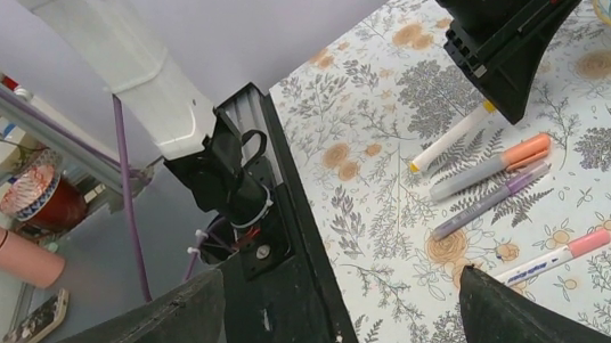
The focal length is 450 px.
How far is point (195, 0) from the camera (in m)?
0.674
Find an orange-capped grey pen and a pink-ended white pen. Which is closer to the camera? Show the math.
Orange-capped grey pen: pixel (532, 149), depth ≈ 40.2 cm
Pink-ended white pen: pixel (599, 238), depth ≈ 33.9 cm
Depths: 33.9 < 40.2
Closer: pink-ended white pen
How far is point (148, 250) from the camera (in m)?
0.685
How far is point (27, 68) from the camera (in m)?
0.668
